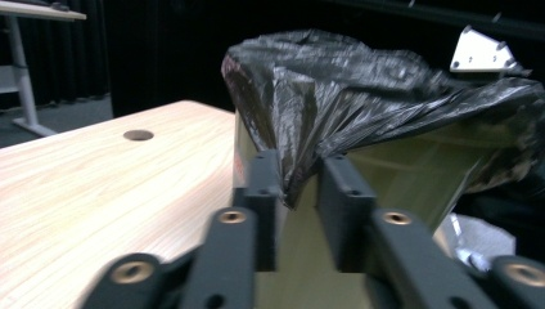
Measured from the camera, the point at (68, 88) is 213 centimetres away.
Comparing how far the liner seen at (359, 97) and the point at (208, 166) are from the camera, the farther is the point at (208, 166).
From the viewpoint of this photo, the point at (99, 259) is 26 centimetres away.
